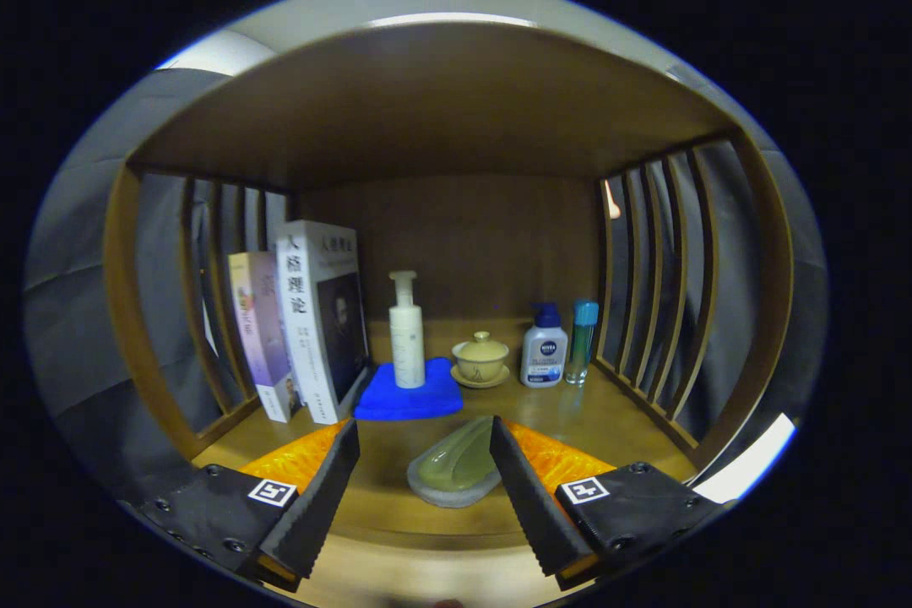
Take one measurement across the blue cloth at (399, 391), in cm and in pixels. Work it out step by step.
Physical size ≈ 12.4 cm
Opposite edges: (362, 395), (458, 385)
Apparent size = √((458 − 362)² + (395 − 385)²) = 97 px
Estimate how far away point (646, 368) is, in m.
0.27
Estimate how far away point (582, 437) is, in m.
0.24
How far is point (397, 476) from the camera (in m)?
0.22
